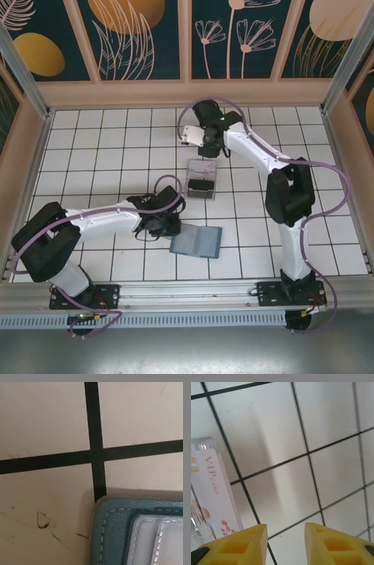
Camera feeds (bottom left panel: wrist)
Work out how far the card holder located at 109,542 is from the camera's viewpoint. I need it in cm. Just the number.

10.1

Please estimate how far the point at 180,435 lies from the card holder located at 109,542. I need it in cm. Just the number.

4.0

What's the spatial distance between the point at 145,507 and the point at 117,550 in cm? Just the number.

1.6

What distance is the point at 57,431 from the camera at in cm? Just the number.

9.5

